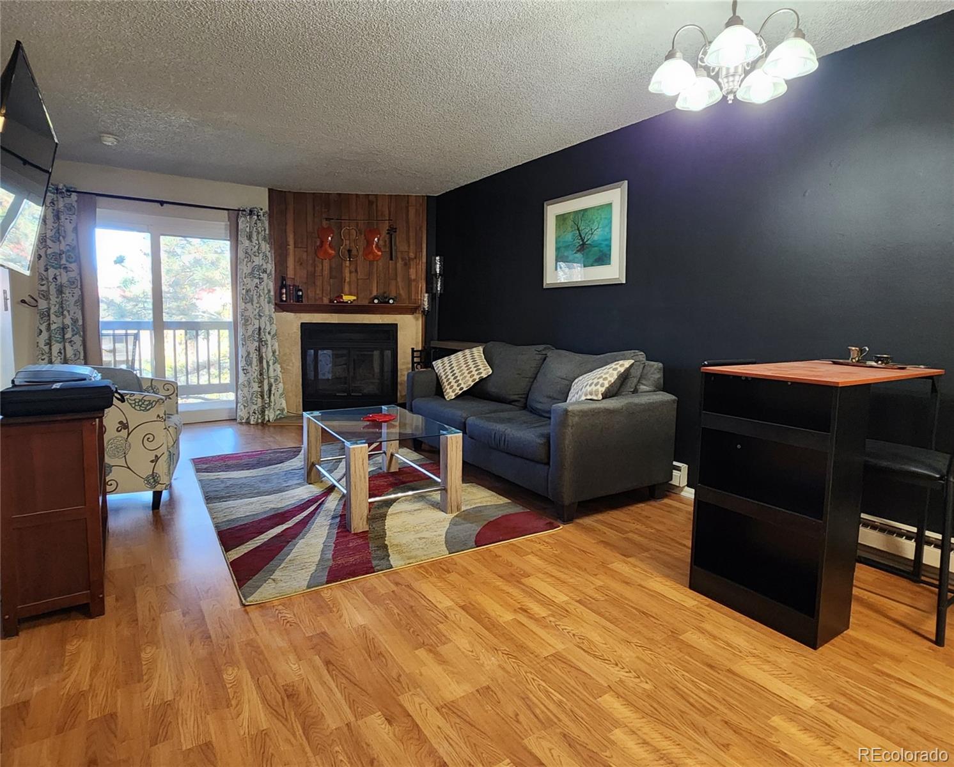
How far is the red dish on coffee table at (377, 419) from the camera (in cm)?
320.5
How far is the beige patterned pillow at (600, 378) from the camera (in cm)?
309.4
